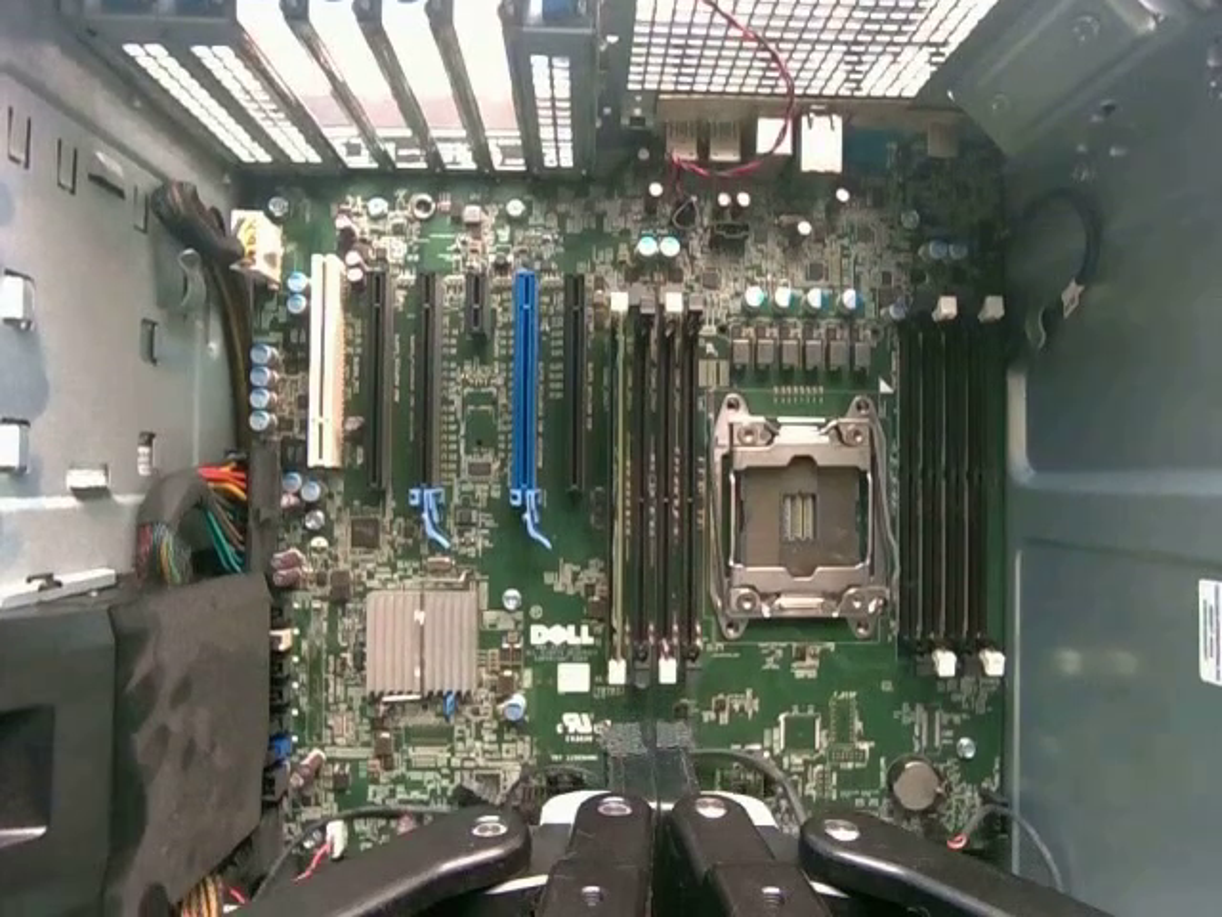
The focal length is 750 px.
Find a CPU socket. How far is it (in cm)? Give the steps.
Pixel: (799, 533)
Edges: (801, 419), (801, 618)
Span in pixels = 618 - 419 = 199 px
True span ≈ 8.5 cm
Depth = focal length × true span / span in pixels = 750 × 8.5 / 199 = 32.0 cm
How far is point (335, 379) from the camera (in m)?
0.31
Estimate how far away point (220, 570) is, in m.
0.29
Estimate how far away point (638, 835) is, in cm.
10.2
